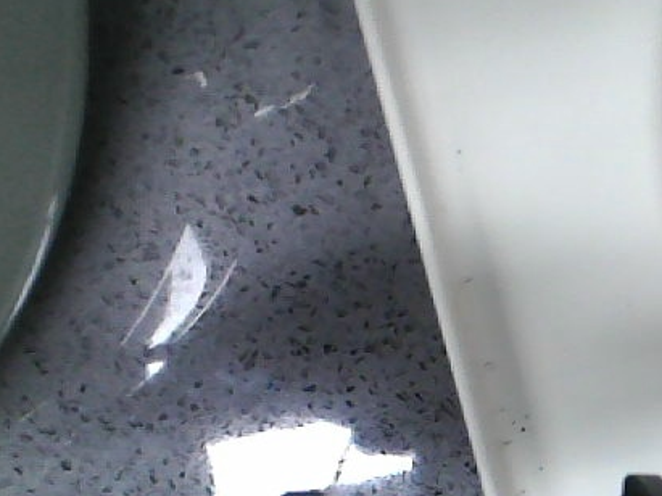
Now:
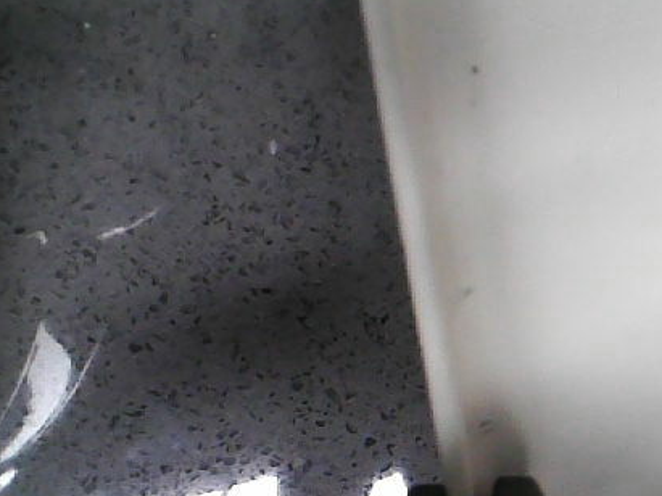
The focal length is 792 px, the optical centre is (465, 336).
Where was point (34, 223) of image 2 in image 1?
[193, 62]
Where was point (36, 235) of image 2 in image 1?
[195, 77]
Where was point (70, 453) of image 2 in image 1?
[228, 324]
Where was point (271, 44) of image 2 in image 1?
out of view
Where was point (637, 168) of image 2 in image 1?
out of view
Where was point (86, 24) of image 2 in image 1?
out of view
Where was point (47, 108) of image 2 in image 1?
out of view
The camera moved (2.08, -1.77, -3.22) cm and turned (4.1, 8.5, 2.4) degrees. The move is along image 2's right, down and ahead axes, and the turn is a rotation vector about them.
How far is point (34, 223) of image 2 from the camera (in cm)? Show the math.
In image 1: (193, 62)
Lens distortion: small
With the camera's turn undone = (193, 62) rotated by (-4.1, -8.5, -2.4) degrees = (51, 123)
Shift in y = 123 - 223 = -100 px
Pixels from centre = 123 - 336 = -213 px
Depth = (focal length × move down - pixels from centre × move ahead) / shift = (792 × (-1.77) - (-213) × (-3.22)) / (-100) = (-1401.84 - 685.86) / (-100) = -2087.7 / (-100) = 20.9 cm
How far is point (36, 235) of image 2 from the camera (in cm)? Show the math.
In image 1: (195, 77)
Lens distortion: small
With the camera's turn undone = (195, 77) rotated by (-4.1, -8.5, -2.4) degrees = (53, 138)
Shift in y = 138 - 235 = -97 px
Pixels from centre = 138 - 336 = -198 px
Depth = (focal length × move down - pixels from centre × move ahead) / shift = (792 × (-1.77) - (-198) × (-3.22)) / (-97) = (-1401.84 - 637.56) / (-97) = -2039.4 / (-97) = 21.0 cm
